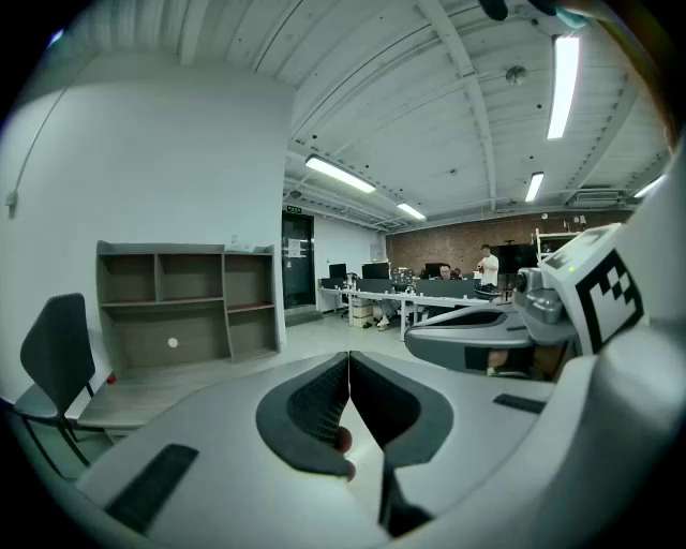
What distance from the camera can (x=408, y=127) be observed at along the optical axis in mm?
1449

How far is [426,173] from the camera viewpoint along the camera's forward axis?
7.822ft

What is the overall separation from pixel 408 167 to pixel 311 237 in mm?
2637

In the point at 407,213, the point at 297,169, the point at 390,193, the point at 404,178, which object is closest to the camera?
the point at 297,169

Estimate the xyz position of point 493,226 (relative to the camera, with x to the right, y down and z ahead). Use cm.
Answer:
(399.1, -123.8, 335.3)

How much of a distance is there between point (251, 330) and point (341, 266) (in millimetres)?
2781

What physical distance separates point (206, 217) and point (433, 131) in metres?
2.419

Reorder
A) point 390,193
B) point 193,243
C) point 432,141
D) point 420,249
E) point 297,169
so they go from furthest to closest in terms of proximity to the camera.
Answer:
point 420,249
point 390,193
point 297,169
point 432,141
point 193,243

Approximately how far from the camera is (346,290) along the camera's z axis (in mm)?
3322

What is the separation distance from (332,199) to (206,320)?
3140 millimetres

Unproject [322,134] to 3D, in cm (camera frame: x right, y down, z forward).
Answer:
(-27.0, -170.0, 163.0)

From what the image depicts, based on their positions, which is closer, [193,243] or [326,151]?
[193,243]

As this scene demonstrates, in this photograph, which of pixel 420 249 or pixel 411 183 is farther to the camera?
pixel 420 249

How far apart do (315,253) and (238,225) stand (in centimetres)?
323.2

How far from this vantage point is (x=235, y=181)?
0.760 m

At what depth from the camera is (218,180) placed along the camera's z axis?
2.281ft

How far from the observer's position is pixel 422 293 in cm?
216.9

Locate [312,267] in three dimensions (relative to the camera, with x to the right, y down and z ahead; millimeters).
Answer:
(-781, -136, 3958)

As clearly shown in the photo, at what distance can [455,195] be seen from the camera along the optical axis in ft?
9.972

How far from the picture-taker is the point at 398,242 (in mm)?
5294

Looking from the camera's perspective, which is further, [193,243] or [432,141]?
[432,141]

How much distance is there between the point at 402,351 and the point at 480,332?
2.395 meters

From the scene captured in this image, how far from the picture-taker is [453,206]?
3539 millimetres
